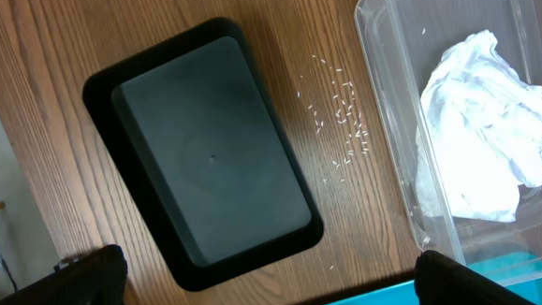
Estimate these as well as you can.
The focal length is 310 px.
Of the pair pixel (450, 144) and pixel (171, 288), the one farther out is pixel (171, 288).
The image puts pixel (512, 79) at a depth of 0.319 metres.
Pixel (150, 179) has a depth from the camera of 0.377 metres.
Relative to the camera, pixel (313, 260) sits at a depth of 0.390 metres.
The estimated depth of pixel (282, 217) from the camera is 0.381 metres.
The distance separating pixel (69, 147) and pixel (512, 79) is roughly 0.514 metres.
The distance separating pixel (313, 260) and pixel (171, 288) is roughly 0.190 metres.
